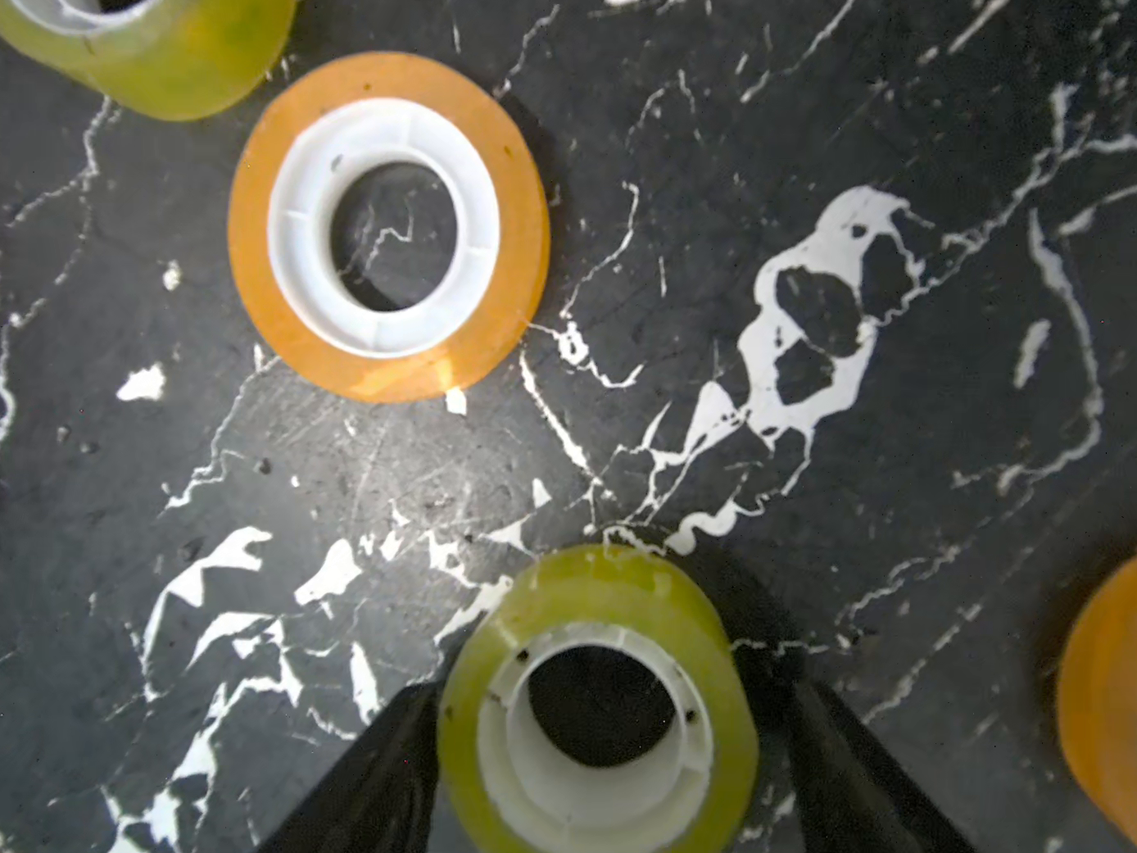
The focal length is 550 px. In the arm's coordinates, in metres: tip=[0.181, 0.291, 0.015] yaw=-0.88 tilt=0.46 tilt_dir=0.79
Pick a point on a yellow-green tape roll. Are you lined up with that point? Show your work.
Yellow-green tape roll: at (559, 819)
Spot straight below the gripper: (620, 702)
Error right in the picture ≈ -0.008 m
Error up in the picture ≈ -0.011 m
Picture right, in the arm's axes = (cos(yaw), sin(yaw)) = (cos(-0.88), sin(-0.88)) = (0.637, -0.771)
Picture up, in the arm's axes = (-sin(yaw), cos(yaw)) = (0.771, 0.637)
Move = error right · picture right + error up · picture up = -0.008 · (0.637, -0.771) + (-0.011) · (0.771, 0.637) = (-0.014, -0.001) m
New position = tip + move = (0.181, 0.291) + (-0.014, -0.001) = (0.167, 0.290) m
Length of the move = √((-0.014)² + (-0.001)²) = 0.014 m
Lined up (within 0.02 m)? 0.014 < 0.02, so yes
